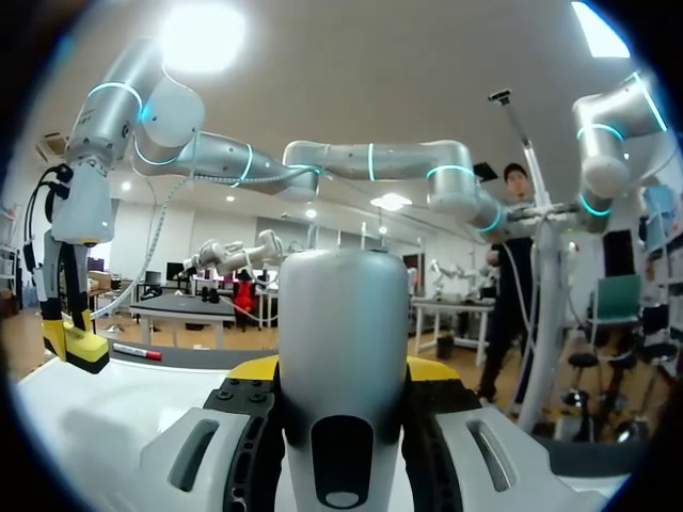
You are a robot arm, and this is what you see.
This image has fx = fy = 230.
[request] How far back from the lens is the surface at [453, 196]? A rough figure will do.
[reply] About 45 cm.
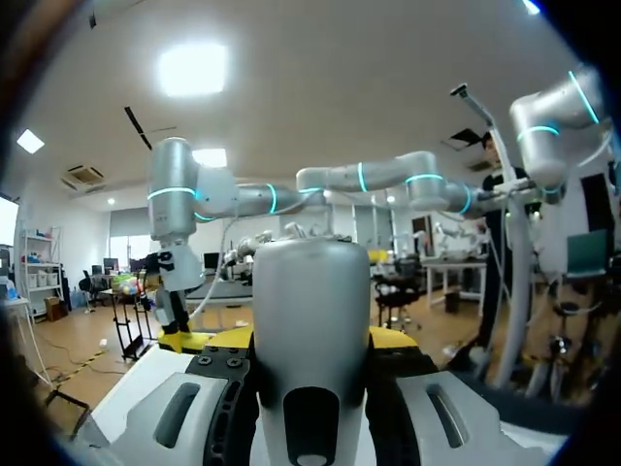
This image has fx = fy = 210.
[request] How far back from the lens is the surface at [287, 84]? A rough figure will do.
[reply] About 161 cm.
